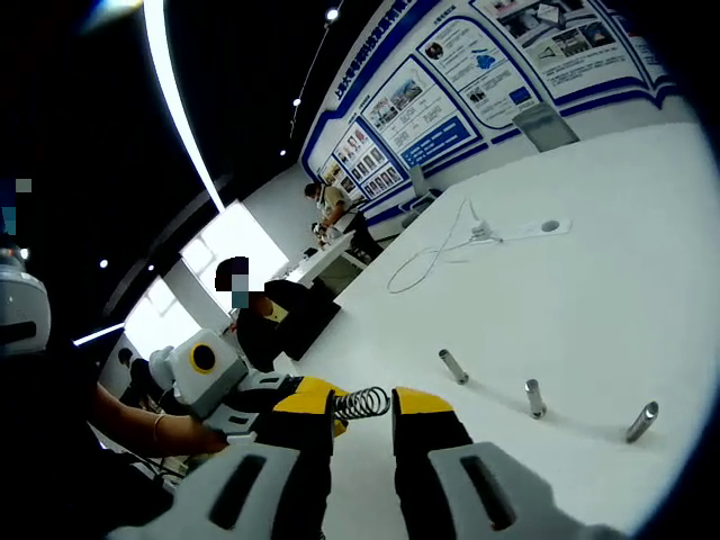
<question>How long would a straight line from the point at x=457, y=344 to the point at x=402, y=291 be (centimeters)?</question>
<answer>26.6 centimeters</answer>
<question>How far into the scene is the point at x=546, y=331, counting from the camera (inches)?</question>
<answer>8.4 inches</answer>
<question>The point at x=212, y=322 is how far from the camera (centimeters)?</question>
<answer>411.5 centimeters</answer>
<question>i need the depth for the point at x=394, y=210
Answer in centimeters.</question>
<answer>369.5 centimeters</answer>
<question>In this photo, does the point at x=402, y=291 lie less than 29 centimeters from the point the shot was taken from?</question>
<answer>no</answer>
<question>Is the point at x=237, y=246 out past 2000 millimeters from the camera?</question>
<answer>yes</answer>
